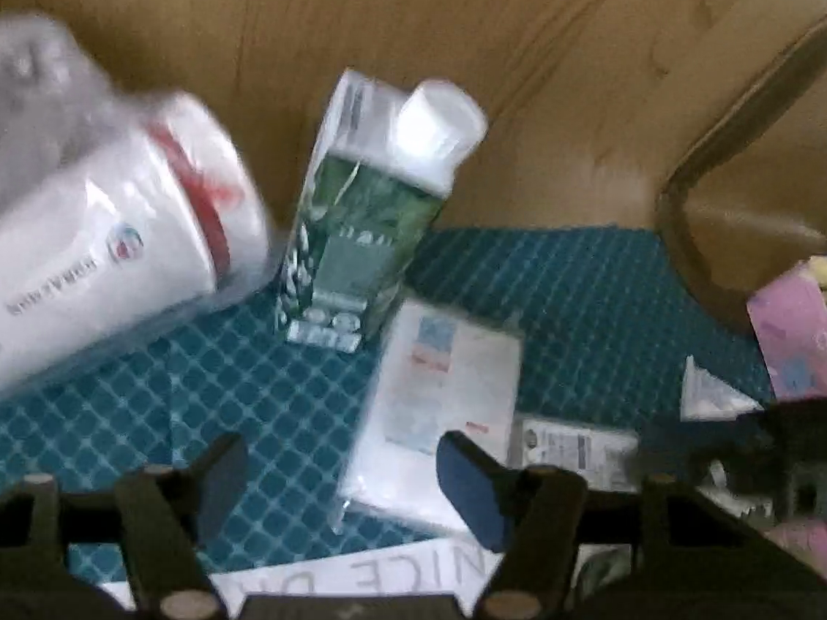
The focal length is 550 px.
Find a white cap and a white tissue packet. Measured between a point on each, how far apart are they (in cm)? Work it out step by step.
White cap: pixel (439, 122), depth: about 16.1 cm
White tissue packet: pixel (439, 391), depth: about 22.9 cm
Gap across the image: about 9.2 cm
Depth gap = 22.9 - 16.1 = 6.8 cm
Straight-line distance = sqrt(gap across the image^2 + depth gap^2) = sqrt(9.2^2 + 6.8^2) = 11.4 cm
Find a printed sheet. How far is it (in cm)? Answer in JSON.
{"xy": [337, 577], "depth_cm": 20.8}
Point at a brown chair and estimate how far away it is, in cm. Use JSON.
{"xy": [790, 164], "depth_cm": 34.1}
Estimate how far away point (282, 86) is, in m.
0.237
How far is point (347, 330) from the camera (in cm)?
22.7
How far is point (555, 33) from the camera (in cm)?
23.5
